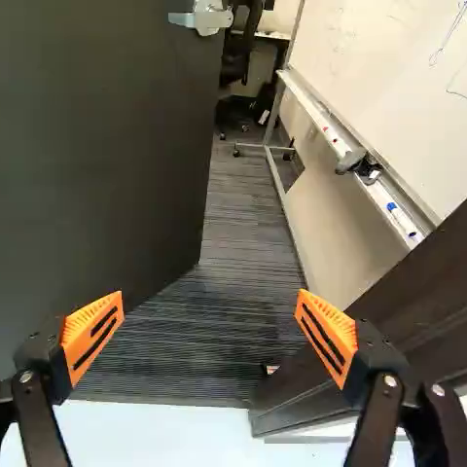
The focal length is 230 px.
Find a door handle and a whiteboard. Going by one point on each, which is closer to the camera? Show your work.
Door handle: at (209, 17), depth ≈ 47.9 cm
Whiteboard: at (411, 72), depth ≈ 63.1 cm
Compare the depths: 47.9 < 63.1
Answer: door handle
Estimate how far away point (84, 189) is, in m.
0.611
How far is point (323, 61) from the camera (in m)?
1.132
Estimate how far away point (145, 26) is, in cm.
49.4
